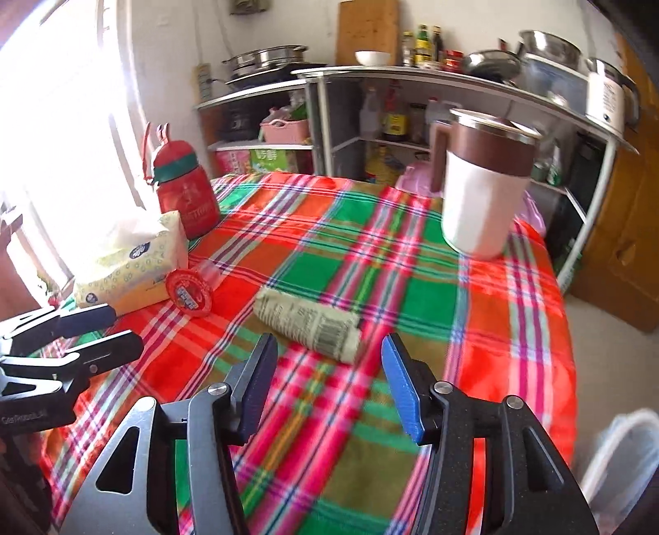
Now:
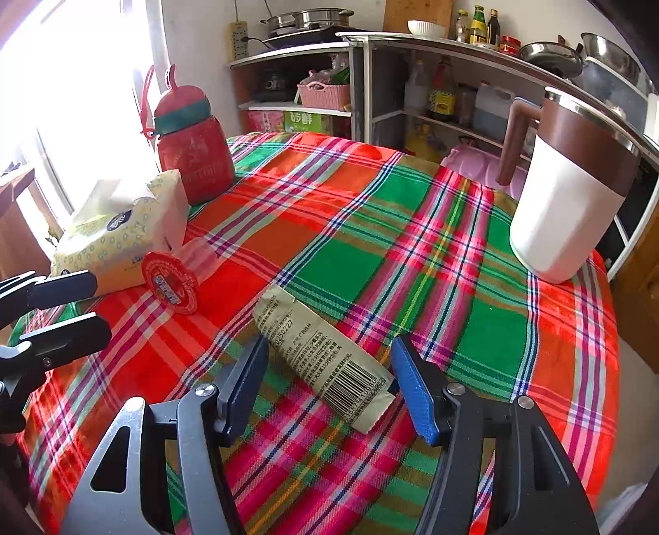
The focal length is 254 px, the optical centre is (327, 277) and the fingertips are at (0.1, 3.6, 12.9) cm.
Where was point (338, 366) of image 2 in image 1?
[318, 324]
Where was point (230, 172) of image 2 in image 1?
[216, 211]
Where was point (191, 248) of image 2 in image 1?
[201, 267]
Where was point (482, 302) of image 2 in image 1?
[419, 280]
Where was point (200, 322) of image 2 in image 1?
[214, 319]
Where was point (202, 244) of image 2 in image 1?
[206, 265]
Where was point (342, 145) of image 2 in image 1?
[305, 180]
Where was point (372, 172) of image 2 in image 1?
[330, 199]
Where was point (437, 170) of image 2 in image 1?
[382, 190]
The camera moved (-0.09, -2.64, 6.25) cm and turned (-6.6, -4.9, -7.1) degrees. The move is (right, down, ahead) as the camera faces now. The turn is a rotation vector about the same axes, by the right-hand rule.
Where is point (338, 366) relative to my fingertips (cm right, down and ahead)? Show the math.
In image 1: (318, 324)
Lens distortion: small
Corrected for the turn = (318, 324) rotated by (6.6, 4.9, 7.1) degrees = (336, 294)
Disparity in y = 294 - 366 = -72 px
Pixels from centre = 294 - 277 = 17 px
Depth = (focal length * move down - pixels from centre * move ahead) / disparity = (254 * (-2.64) - 17 * 6.25) / (-72) = (-670.56 - 106.25) / (-72) = -776.81 / (-72) = 10.8 cm
Right of the camera = (x - centre x) * depth / focal length = (338 - 327) * 10.8 / 254 = 0.5 cm
Down from the camera = (y - centre y) * depth / focal length = (366 - 277) * 10.8 / 254 = 3.8 cm
From the fingertips = (right, down, depth) - fingertips = (0.5, 3.8, 10.8) - (0.1, 3.6, 12.9) = (0.4, 0.2, -2.1) cm
Between the fingers? yes
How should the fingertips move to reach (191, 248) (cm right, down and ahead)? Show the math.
In image 1: (201, 267)
Lens distortion: noticeable, but triangulation still works here
Corrected for the turn = (201, 267) rotated by (6.6, 4.9, 7.1) degrees = (229, 225)
Disparity in x = 229 - 191 = 38 px
Pixels from centre = 229 - 327 = -98 px
Depth = (focal length * move right - pixels from centre * move ahead) / disparity = (254 * (-0.09) - (-98) * 6.25) / 38 = (-22.86 - (-612.5)) / 38 = 589.64 / 38 = 15.5 cm
Right of the camera: about -9.3 cm
Down from the camera: about -2.0 cm
From the fingertips = (right, down, depth) - fingertips = (-9.3, -2.0, 15.5) - (0.1, 3.6, 12.9) = (-9.4, -5.6, 2.6) cm
Between the fingers? no
